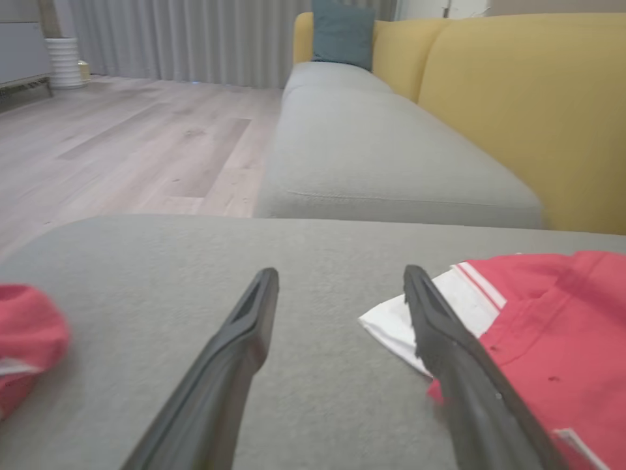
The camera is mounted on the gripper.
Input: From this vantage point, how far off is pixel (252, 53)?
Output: 3.24m.
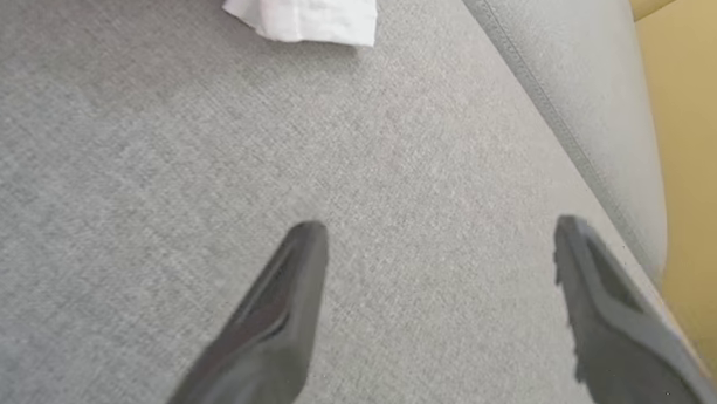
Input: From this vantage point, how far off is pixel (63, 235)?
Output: 0.14m.
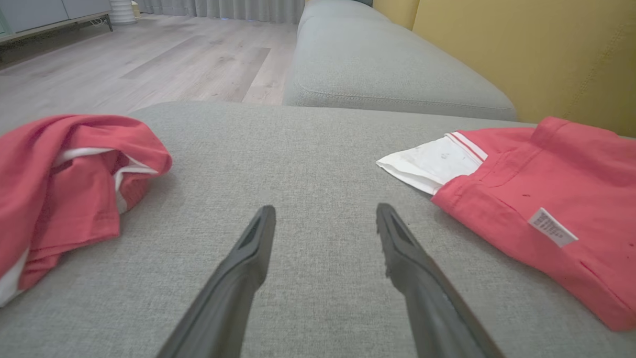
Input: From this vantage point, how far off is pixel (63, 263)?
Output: 0.16m.
